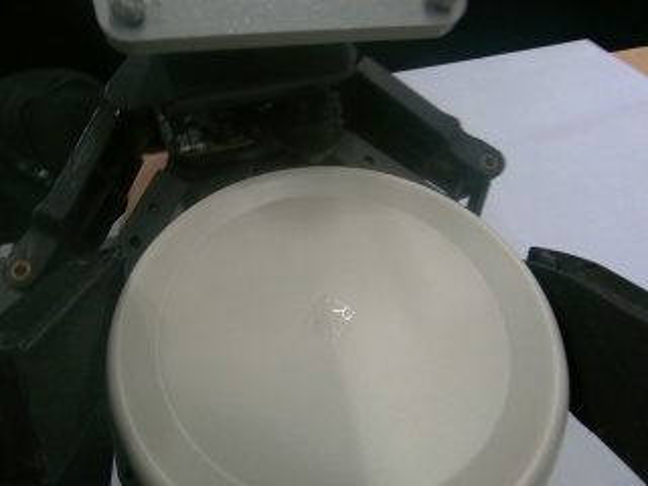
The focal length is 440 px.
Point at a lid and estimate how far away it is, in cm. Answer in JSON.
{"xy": [335, 351], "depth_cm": 7.0}
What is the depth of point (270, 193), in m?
0.088
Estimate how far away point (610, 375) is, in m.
0.067
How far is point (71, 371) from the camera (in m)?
0.065
